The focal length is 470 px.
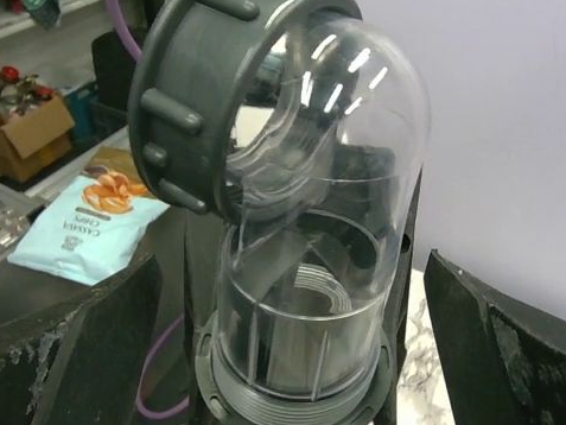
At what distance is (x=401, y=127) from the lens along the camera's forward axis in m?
0.092

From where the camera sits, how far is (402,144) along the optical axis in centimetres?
9.4

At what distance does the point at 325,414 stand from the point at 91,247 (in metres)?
0.687

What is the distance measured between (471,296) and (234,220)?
0.187 feet

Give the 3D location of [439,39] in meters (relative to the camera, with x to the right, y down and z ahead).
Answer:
(0.198, -0.218, 0.573)

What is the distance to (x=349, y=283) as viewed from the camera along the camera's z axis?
11.2cm

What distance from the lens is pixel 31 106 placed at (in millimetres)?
1974

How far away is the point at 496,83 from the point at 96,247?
0.630 m

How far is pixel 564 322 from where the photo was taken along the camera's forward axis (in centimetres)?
8.7

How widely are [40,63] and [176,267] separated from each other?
2.028 m

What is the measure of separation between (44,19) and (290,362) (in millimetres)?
2364

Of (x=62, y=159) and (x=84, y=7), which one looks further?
(x=84, y=7)

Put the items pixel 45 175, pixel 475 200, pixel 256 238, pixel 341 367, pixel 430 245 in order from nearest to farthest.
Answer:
1. pixel 256 238
2. pixel 341 367
3. pixel 475 200
4. pixel 430 245
5. pixel 45 175

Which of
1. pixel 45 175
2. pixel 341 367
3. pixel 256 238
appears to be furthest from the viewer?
pixel 45 175

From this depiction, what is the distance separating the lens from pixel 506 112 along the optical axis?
22.91 inches

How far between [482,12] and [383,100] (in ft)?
1.749

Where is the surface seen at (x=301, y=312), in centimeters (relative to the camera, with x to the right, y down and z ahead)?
(0.5, 2.5, 11.6)

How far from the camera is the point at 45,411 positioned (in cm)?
8.6

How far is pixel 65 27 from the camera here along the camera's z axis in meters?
2.384

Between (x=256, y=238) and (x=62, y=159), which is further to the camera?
(x=62, y=159)

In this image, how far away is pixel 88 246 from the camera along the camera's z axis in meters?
0.753

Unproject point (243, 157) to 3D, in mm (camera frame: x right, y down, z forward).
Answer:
(-8, -11, 97)
